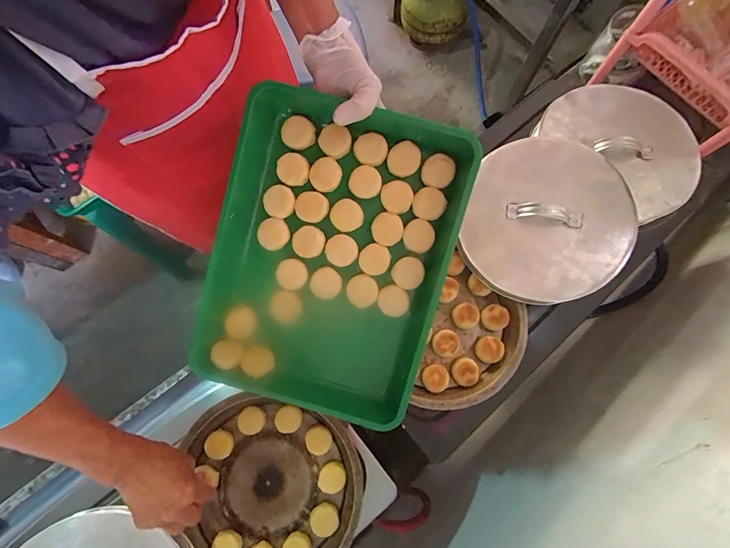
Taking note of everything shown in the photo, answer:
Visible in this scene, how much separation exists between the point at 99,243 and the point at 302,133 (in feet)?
3.675

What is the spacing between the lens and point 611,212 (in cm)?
51.6

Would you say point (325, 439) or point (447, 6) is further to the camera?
point (447, 6)

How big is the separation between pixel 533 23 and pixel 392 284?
1340 millimetres

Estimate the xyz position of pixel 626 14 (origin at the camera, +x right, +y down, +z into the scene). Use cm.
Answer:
(61.4, -60.8, 81.5)

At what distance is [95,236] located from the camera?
1177 millimetres

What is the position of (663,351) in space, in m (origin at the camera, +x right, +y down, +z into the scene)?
(0.527, 0.137, 0.612)

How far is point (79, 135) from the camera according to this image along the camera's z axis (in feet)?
0.787

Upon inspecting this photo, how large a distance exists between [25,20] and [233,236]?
0.906 ft

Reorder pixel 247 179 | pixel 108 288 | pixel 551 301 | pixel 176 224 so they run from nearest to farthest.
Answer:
pixel 247 179
pixel 551 301
pixel 176 224
pixel 108 288

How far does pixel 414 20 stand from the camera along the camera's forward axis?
1279mm

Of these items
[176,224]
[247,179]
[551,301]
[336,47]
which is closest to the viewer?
[336,47]

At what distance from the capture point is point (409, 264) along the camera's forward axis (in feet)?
1.406

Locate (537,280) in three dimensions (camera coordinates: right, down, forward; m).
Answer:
(0.250, 0.009, 0.501)

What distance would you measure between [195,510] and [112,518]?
107 mm

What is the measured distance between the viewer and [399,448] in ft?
2.142

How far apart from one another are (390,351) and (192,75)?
1.285 feet

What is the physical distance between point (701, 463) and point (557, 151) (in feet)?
1.420

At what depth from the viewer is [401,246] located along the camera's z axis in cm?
43.2

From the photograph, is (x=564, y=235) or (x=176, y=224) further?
(x=176, y=224)

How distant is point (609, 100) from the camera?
1.963ft

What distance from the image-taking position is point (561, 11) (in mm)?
922

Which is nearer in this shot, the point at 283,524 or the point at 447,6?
the point at 283,524
